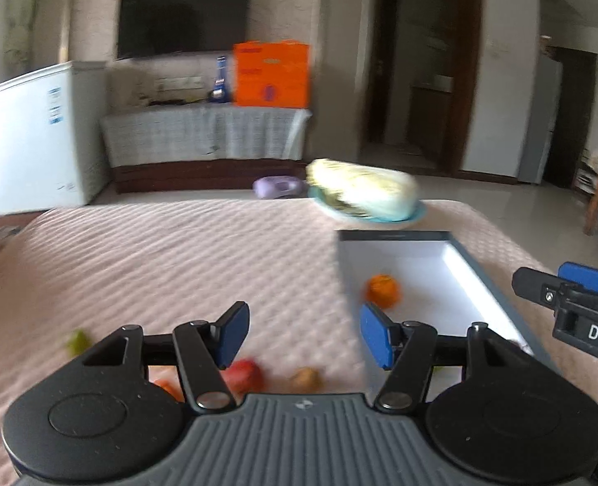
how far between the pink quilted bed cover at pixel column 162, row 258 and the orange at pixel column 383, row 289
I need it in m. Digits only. 0.289
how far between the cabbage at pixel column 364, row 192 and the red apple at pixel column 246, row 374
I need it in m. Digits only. 0.373
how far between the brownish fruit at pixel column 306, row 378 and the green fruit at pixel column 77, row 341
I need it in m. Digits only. 0.220
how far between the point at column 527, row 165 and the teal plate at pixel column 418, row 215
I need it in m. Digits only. 3.208
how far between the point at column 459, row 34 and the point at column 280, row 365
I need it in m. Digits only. 3.009
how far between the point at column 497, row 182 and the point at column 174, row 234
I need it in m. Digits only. 3.160
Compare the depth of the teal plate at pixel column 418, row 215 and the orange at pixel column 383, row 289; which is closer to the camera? orange
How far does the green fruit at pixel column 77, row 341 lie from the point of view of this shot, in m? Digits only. 0.230
